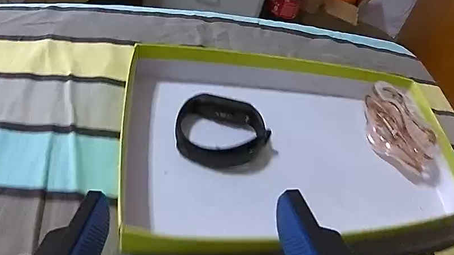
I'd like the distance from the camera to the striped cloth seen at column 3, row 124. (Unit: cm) 22.2 centimetres
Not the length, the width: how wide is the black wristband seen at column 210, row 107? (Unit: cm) 6.6 centimetres
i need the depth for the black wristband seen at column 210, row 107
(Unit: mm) 249 millimetres
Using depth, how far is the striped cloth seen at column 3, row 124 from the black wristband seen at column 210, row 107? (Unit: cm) 15.1 centimetres
